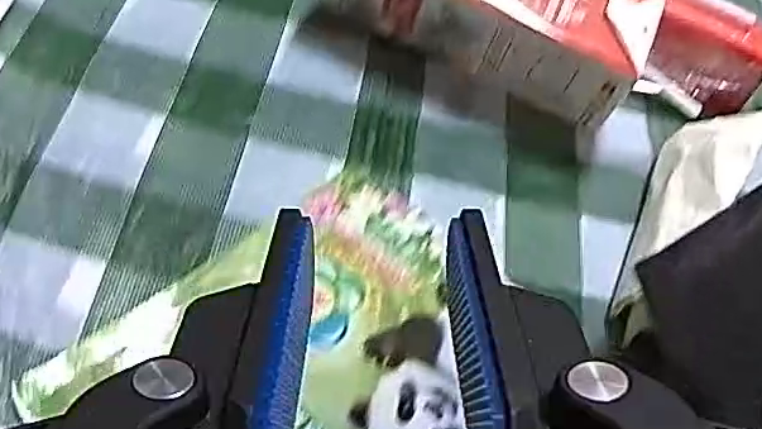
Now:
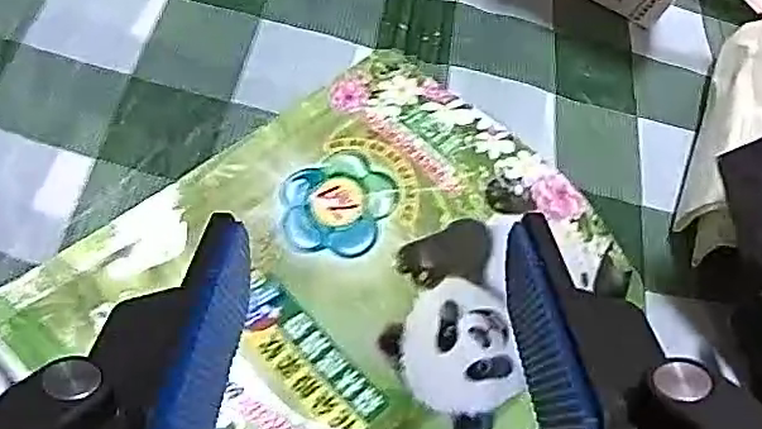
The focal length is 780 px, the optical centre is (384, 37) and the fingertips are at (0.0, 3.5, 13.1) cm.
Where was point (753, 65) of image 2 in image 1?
[685, 167]
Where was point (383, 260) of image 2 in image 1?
[352, 348]
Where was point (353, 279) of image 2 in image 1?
[327, 364]
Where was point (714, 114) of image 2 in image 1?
[649, 212]
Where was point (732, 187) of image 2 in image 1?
[650, 285]
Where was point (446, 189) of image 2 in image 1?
[404, 289]
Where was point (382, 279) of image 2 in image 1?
[351, 363]
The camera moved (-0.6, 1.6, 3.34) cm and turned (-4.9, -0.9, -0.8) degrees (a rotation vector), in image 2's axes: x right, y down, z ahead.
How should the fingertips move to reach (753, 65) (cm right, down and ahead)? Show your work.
Match in image 1: (685, 167)
Lens distortion: too large to triangulate
Estimated depth: about 21.5 cm
Right of the camera: about 11.1 cm
Down from the camera: about 0.8 cm
From the fingertips = (right, down, depth) - fingertips = (11.1, 0.8, 21.5) - (0.0, 3.5, 13.1) = (11.1, -2.7, 8.4) cm
Between the fingers? no
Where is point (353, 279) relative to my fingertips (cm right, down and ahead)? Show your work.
Match in image 1: (327, 364)
Lens distortion: too large to triangulate
Estimated depth: about 16.4 cm
Right of the camera: about -0.7 cm
Down from the camera: about 5.3 cm
From the fingertips = (right, down, depth) - fingertips = (-0.7, 5.3, 16.4) - (0.0, 3.5, 13.1) = (-0.7, 1.8, 3.3) cm
Between the fingers? no
